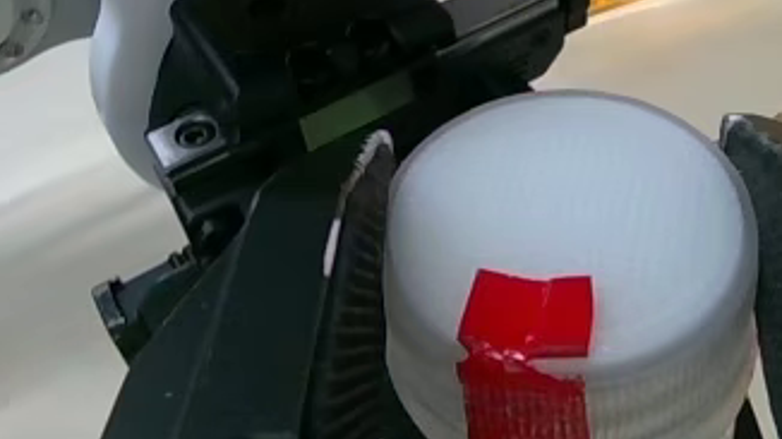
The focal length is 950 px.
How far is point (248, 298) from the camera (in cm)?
6.7
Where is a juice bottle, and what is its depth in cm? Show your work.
Pixel: (574, 241)
Edge pixels: (406, 405), (750, 373)
Apparent span = sqrt((750 - 406)^2 + (405 - 373)^2) = 345 px
Real span: about 3.3 cm
Distance = focal length * real span / apparent span = 950 * 3.3 / 345 = 9.1 cm
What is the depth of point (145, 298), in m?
0.137
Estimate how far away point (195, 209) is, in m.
0.129
